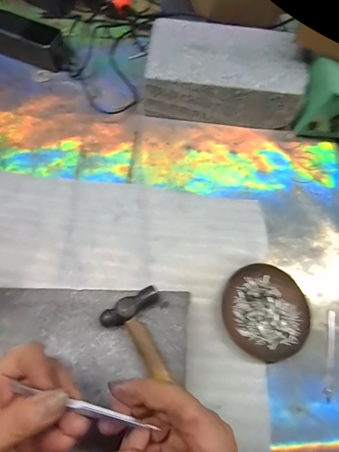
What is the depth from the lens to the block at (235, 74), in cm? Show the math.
Opposite edges: (146, 66), (306, 84)
Real span parallel to the image plane ≈ 27.3 cm
Span in the image = √((306 − 146)² + (84 − 66)²) = 161 px
Focal length ≈ 290 px
Depth = focal length × real span ÷ span in the image = 290 × 27.3 ÷ 161 = 49.2 cm
